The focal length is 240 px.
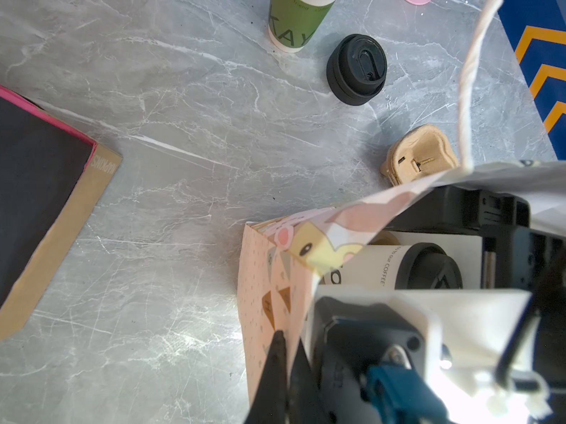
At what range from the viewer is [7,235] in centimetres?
23.0

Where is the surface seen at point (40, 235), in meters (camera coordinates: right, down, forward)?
(-0.235, 0.021, 0.236)

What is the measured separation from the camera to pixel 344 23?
37.5 centimetres

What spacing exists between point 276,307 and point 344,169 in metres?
0.30

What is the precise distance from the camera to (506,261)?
4.08 inches

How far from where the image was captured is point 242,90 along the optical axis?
33.0 cm

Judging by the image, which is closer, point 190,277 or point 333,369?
point 333,369

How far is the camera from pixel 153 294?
296 millimetres

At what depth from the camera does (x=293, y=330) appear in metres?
0.08

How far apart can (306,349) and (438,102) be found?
0.49m

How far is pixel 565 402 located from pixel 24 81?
1.567 feet

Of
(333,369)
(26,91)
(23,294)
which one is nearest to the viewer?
(333,369)

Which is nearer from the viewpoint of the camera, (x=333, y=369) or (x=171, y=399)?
(x=333, y=369)

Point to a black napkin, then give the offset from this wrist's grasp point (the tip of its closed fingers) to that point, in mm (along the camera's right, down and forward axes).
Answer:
(11, 183), offset (-261, -74, 135)

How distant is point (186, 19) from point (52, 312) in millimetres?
370

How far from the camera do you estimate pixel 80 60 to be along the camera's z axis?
0.928ft

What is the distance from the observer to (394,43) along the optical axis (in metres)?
0.40

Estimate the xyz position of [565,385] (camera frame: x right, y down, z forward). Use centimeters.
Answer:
(10.5, 6.0, 8.7)
